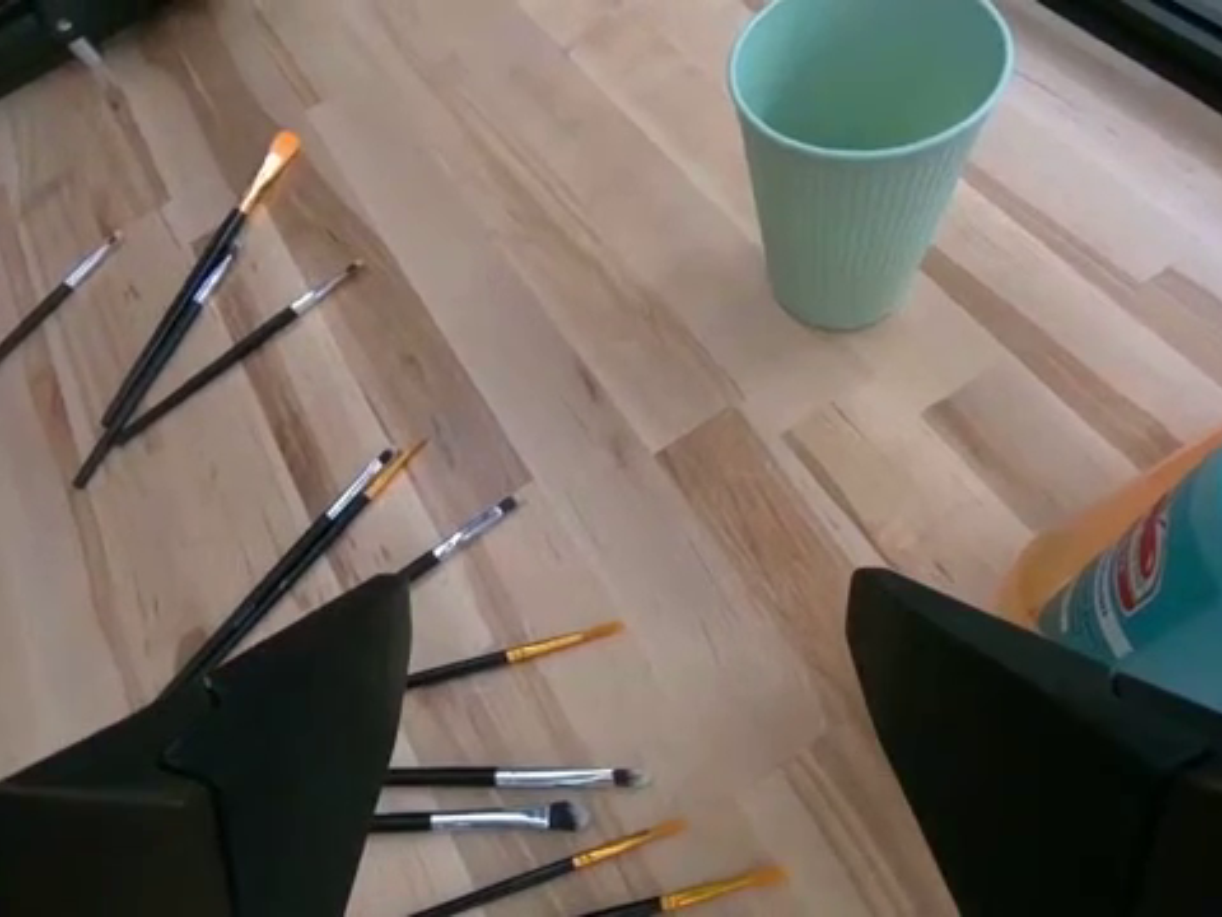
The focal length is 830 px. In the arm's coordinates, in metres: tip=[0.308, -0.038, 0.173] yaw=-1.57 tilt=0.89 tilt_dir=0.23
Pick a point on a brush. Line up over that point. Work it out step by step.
Brush: pixel (95, 258)
Spot straight below the gripper: (751, 777)
Error right in the picture ≈ -0.319 m
Error up in the picture ≈ 0.268 m
Picture right, in the arm's axes = (cos(yaw), sin(yaw)) = (cos(-1.57), sin(-1.57)) = (0.001, -1.000)
Picture up, in the arm's axes = (-sin(yaw), cos(yaw)) = (1.000, 0.001)
Move = error right × picture right + error up × picture up = -0.319 × (0.001, -1.000) + 0.268 × (1.000, 0.001) = (0.268, 0.319) m
New position = tip + move = (0.308, -0.038) + (0.268, 0.319) = (0.576, 0.281) m
Distance to move = √(0.268² + 0.319²) = 0.417 m
Already lined up (within 0.02 m)? 0.417 ≥ 0.02, so no
